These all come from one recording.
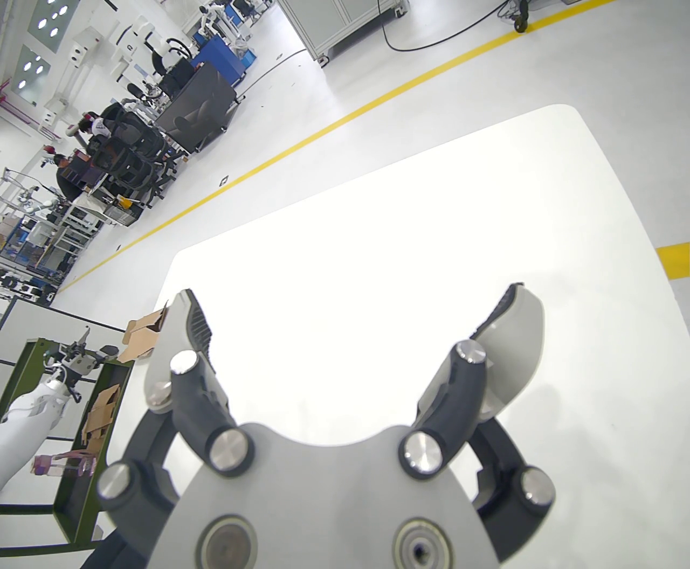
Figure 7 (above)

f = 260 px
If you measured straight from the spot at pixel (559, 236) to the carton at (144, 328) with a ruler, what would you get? 90.0 cm
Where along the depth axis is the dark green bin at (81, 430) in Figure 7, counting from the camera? 93.8 cm
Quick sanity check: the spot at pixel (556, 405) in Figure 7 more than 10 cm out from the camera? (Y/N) Y
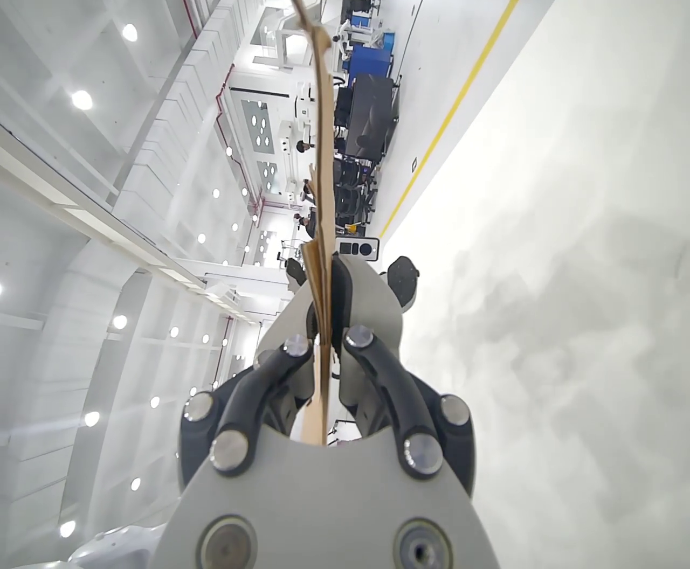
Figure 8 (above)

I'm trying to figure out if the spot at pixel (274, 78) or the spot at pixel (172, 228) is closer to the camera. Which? the spot at pixel (172, 228)
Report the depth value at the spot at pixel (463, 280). 36.8 cm
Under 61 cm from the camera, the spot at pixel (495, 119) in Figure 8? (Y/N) Y
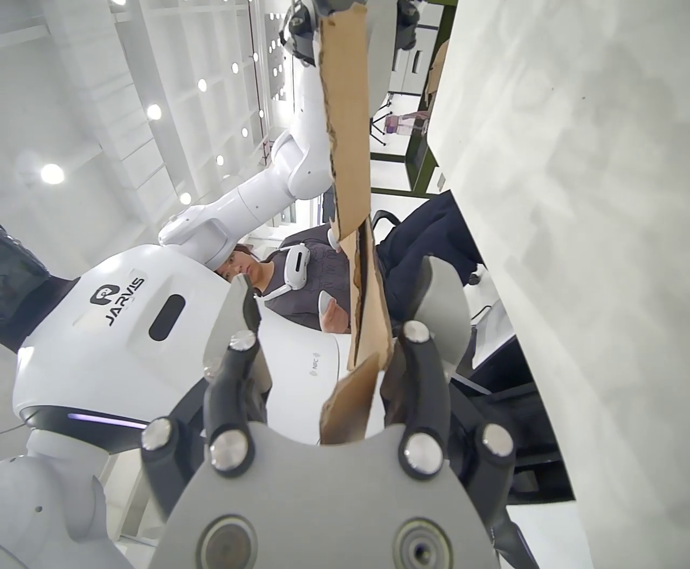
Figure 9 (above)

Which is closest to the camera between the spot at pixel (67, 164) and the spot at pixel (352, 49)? the spot at pixel (352, 49)
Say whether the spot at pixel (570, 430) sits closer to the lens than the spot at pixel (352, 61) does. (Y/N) N
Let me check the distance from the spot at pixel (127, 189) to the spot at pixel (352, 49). 558.2 cm
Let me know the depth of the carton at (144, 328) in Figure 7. 68.3 cm
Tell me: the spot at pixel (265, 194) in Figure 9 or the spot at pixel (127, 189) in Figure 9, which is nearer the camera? the spot at pixel (265, 194) in Figure 9
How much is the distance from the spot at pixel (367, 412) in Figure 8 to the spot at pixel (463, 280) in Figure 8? 33.6 cm
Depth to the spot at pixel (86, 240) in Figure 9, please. 377.0 cm
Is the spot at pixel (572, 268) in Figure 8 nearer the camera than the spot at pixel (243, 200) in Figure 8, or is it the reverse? the spot at pixel (572, 268) in Figure 8
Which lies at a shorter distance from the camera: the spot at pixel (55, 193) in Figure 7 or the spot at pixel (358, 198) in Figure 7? the spot at pixel (358, 198) in Figure 7
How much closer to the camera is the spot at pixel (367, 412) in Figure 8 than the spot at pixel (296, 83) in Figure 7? 280.2 cm
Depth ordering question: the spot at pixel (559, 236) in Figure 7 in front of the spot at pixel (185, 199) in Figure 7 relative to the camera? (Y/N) Y
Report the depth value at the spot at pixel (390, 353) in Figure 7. 32.7 cm
